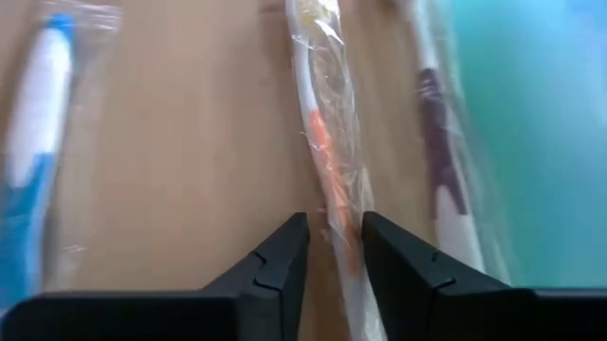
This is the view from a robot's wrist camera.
Prompt: How should the jaws travel relative to themselves to get to the orange-marked wrapped toothbrush at (327,142)?
Response: Left 0.5 centimetres; up 2.9 centimetres; forward 0.1 centimetres

